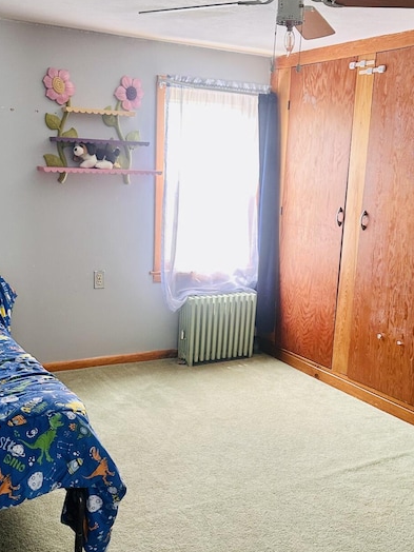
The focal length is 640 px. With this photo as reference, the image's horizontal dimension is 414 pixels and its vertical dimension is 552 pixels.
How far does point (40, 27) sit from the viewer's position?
3.95 metres

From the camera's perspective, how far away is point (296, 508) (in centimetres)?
268

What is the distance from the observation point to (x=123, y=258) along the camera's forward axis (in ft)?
14.6

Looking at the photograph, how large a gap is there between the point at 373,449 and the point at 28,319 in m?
2.31

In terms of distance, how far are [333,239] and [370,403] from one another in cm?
111

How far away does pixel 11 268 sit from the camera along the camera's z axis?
159 inches

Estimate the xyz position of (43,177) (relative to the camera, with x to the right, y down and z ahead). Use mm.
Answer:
(-1034, -619, 4085)

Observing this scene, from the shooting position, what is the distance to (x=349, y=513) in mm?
2655

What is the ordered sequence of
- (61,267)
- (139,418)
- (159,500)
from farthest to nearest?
(61,267)
(139,418)
(159,500)

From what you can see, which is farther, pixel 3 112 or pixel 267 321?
pixel 267 321

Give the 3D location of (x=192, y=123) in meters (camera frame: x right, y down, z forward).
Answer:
(-0.10, -1.04, 4.47)

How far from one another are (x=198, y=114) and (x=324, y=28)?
203cm

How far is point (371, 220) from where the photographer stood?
393cm

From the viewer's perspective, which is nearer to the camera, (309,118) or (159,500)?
(159,500)

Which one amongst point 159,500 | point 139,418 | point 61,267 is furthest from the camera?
point 61,267

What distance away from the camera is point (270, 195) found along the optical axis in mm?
4812

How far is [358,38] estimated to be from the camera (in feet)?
12.9

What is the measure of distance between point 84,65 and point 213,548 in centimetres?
305

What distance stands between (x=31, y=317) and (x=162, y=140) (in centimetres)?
150

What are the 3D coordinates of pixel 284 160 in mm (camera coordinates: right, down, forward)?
(571, -838, 4710)

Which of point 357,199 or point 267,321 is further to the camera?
point 267,321

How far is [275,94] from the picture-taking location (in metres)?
4.76

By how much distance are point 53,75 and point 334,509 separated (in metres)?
2.99
